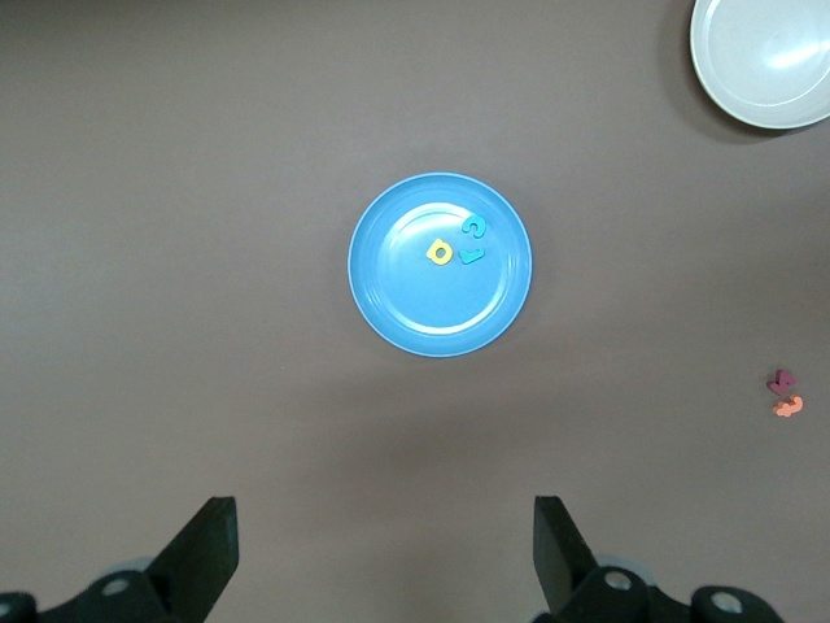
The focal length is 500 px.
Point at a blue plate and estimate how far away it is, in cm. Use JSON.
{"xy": [438, 252], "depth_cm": 55.6}
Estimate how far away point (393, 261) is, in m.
0.56
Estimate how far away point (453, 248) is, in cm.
55.5
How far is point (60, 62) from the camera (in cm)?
54.5
